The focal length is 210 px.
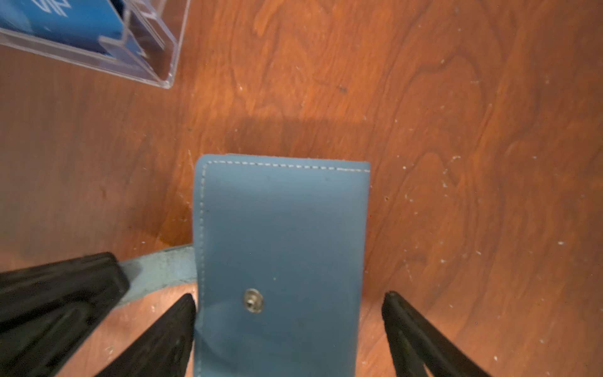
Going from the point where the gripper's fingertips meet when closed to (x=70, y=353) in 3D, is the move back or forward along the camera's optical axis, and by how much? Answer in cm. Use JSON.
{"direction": "back", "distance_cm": 1.9}

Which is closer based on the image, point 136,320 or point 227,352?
point 227,352

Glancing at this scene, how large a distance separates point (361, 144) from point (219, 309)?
0.311 feet

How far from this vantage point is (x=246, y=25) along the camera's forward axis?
0.11 metres

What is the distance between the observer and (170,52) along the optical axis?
0.11 meters

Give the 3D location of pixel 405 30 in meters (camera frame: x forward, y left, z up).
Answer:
(0.103, -0.057, 0.070)

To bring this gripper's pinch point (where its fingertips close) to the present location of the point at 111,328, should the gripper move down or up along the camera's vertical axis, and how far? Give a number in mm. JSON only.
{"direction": "down", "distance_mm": 31}

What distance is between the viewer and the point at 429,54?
0.338 ft

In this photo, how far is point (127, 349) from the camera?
6.5 cm

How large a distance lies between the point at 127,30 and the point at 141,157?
58 mm

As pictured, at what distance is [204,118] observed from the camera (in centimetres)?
11.4

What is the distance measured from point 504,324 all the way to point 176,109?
0.20 metres

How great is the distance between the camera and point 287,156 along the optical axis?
11.2cm

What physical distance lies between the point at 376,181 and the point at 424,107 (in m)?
0.04

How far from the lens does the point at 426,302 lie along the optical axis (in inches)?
4.35

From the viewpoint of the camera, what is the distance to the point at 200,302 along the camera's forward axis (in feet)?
0.28

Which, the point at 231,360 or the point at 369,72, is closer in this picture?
the point at 231,360

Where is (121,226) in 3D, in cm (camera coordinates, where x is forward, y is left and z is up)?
(12.2, 9.6, -2.3)

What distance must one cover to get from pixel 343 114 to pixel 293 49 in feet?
0.13

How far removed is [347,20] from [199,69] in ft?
0.26

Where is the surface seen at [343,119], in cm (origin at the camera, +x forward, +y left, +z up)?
(10.8, -2.7, 3.1)

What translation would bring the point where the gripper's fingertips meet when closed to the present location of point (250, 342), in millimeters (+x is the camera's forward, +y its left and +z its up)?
(-10, 14, -8)

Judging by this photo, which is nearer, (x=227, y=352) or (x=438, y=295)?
(x=227, y=352)

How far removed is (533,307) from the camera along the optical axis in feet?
0.35

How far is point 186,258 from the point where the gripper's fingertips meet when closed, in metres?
0.05
